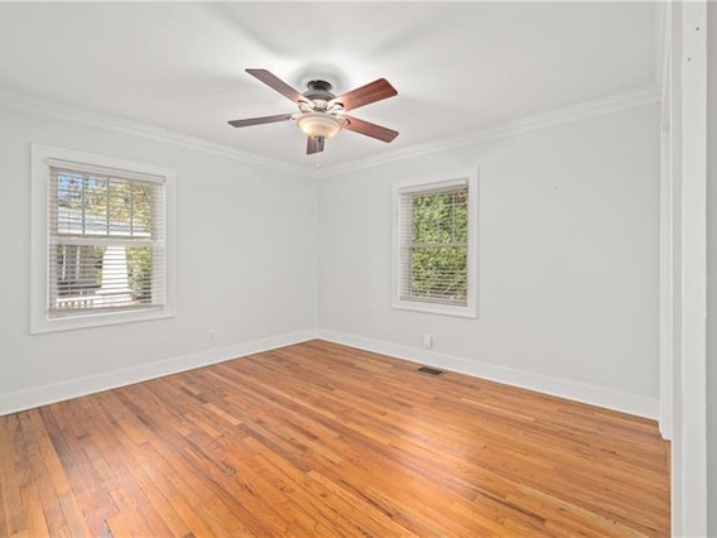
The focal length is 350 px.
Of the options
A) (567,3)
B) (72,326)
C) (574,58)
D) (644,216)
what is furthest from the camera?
(72,326)

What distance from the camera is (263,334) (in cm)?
472

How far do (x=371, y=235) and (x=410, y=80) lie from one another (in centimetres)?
229

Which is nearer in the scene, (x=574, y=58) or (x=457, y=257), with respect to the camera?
(x=574, y=58)

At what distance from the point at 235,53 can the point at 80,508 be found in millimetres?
2712

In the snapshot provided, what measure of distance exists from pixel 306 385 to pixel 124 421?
57.4 inches

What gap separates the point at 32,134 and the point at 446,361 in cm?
439

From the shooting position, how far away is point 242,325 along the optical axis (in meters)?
4.51

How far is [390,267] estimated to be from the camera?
4473mm

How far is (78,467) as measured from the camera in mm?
2168

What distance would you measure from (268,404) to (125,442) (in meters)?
1.00

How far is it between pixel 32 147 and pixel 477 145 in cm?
404

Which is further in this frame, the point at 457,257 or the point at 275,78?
the point at 457,257

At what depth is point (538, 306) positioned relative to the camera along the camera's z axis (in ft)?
10.8

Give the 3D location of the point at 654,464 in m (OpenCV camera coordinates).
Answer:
(1.82, 1.20, 2.10)

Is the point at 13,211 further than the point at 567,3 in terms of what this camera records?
Yes

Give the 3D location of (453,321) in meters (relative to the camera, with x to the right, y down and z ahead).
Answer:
(1.06, 0.58, 3.88)

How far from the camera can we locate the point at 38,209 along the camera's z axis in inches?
121

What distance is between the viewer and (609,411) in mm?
2828

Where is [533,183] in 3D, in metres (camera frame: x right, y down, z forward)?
(1.66, -0.81, 3.29)

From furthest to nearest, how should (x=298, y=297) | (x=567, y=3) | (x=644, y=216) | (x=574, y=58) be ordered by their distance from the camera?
1. (x=298, y=297)
2. (x=644, y=216)
3. (x=574, y=58)
4. (x=567, y=3)

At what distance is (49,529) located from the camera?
1.70 meters

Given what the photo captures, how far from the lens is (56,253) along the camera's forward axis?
3.19m
